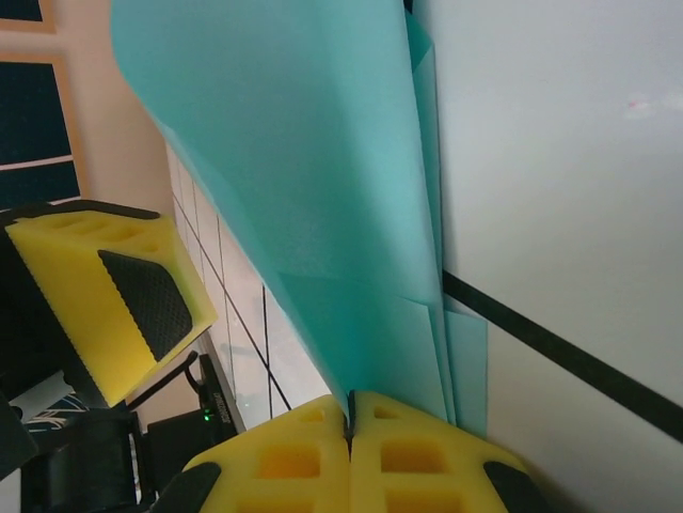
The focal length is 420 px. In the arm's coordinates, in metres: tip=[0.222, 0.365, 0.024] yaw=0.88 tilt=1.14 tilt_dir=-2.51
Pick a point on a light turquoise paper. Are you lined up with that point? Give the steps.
Light turquoise paper: at (283, 102)
Where the gripper would land, going straight down: (397, 402)
Gap right in the image ≈ 0.001 m
Gap up in the image ≈ 0.065 m
Image right, in the arm's axes = (cos(yaw), sin(yaw)) = (cos(0.88), sin(0.88)) = (0.637, 0.771)
Image up, in the arm's axes = (-sin(yaw), cos(yaw)) = (-0.771, 0.637)
Move = gap right * image right + gap up * image up = 0.001 * (0.637, 0.771) + 0.065 * (-0.771, 0.637) = (-0.049, 0.042) m
New position = tip + move = (0.222, 0.365) + (-0.049, 0.042) = (0.173, 0.407) m
Length of the move = sqrt((-0.049)^2 + 0.042^2) = 0.065 m
Lined up (within 0.02 m)? 0.065 >= 0.02, so no
